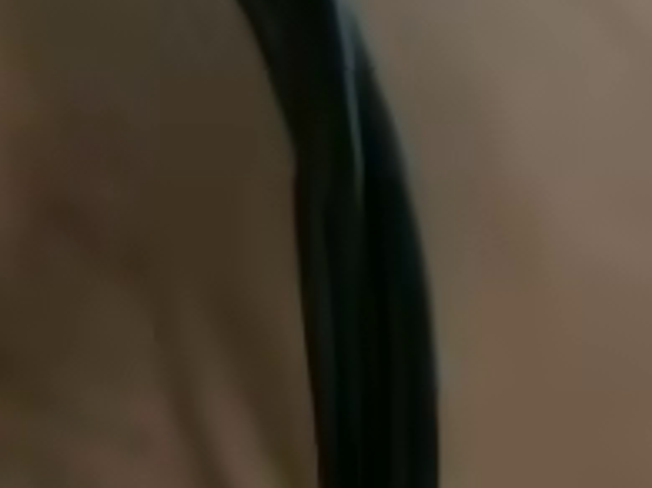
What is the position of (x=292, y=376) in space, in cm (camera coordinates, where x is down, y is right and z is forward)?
(2.6, -0.6, 21.7)

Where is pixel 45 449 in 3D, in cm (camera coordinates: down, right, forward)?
(3.6, -4.9, 19.2)

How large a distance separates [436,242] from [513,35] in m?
0.060

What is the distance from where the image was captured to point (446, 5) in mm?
257

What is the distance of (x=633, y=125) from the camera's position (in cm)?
27.9

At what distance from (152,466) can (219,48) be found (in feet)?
0.280

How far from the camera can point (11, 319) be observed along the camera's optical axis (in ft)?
0.636

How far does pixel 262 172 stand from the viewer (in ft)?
0.734

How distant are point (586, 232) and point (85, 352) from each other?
0.418ft

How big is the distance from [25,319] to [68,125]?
3.8 cm

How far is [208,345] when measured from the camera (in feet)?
0.690

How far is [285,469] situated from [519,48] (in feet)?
0.392

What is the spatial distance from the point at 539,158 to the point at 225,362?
0.319 feet

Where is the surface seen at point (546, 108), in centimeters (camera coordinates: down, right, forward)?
(-3.3, 5.4, 26.5)

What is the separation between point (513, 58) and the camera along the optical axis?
264 mm

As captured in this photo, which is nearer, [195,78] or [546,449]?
[195,78]

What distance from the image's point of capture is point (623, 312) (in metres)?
0.263

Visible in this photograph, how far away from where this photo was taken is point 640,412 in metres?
0.259

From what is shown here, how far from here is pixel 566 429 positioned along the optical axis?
0.811 feet
